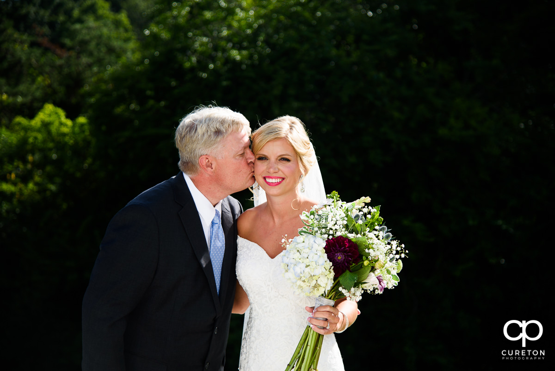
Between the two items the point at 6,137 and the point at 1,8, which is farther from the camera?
the point at 1,8

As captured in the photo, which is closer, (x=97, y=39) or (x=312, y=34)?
(x=312, y=34)

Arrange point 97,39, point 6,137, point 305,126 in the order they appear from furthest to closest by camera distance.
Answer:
point 97,39 → point 6,137 → point 305,126

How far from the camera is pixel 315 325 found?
110 inches

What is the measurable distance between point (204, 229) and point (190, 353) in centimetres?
71

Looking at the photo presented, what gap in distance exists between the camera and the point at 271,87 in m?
6.23

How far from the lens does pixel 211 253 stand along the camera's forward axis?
3010mm

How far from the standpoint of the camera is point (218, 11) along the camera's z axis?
6.94 metres

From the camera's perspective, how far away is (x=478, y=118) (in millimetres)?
6352

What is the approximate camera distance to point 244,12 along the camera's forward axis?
23.0 ft

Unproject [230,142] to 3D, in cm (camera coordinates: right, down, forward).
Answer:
(-29, -27, 304)

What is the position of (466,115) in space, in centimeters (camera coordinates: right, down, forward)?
(247, -91, 636)

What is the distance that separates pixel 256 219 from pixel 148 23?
14191 millimetres

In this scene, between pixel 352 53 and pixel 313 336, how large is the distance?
458 cm

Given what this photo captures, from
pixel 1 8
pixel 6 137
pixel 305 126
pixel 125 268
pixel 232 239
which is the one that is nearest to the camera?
pixel 125 268

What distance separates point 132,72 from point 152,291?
17.0 ft

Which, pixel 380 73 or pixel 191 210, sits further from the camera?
pixel 380 73

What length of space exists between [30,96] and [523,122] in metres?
11.1

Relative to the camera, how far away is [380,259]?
8.81ft

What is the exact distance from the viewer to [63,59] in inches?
551

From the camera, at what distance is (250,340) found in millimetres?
3443

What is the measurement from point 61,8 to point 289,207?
15.3m

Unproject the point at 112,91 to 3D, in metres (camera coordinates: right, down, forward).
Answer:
(-2.52, -1.43, 7.44)
